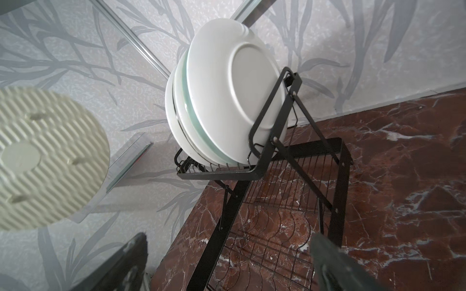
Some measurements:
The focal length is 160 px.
> Please give the horizontal and the vertical move that line up the jaws with the white plate at (232, 69).
right 0.004 meters, then up 0.077 meters
> Still short of the white plate at (232, 69) after the jaws advance 0.07 meters straight ahead?
yes
